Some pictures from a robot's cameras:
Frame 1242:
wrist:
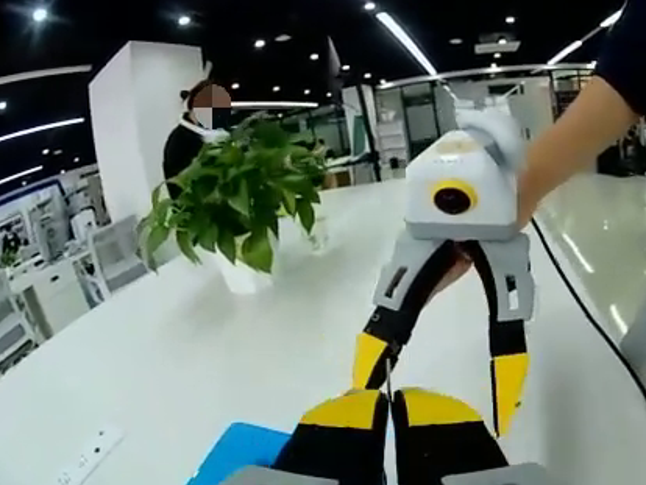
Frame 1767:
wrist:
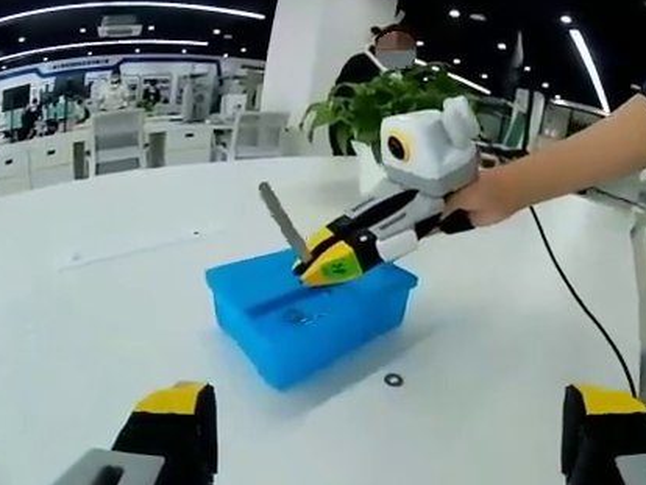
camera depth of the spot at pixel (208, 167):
1.0 metres
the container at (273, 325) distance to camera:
0.3 metres
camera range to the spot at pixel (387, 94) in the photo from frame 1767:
0.7 metres
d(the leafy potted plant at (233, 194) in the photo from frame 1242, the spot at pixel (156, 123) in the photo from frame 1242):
3.0 metres
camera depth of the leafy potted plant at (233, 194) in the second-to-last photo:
0.5 metres
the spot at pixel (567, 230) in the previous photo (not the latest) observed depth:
2.5 metres
